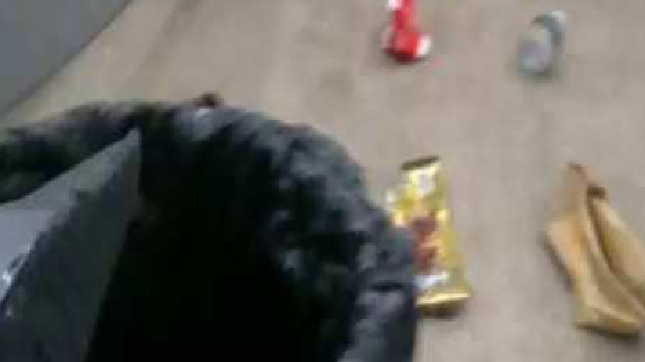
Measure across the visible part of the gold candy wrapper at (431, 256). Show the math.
True size ≈ 19.3 cm
Opposite edges: (409, 163), (444, 312)
Size in pixels = √((444 − 409)² + (312 − 163)²) = 153 px
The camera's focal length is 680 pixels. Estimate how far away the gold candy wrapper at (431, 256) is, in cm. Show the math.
Distance from the camera = focal length × true size / size in pixels = 680 × 19.3 / 153 = 85.8 cm
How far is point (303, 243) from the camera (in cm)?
39.7
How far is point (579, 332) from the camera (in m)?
0.729
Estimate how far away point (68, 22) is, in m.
1.050
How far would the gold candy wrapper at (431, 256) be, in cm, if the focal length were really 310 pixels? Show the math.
Distance from the camera = focal length × true size / size in pixels = 310 × 19.3 / 153 = 39.1 cm
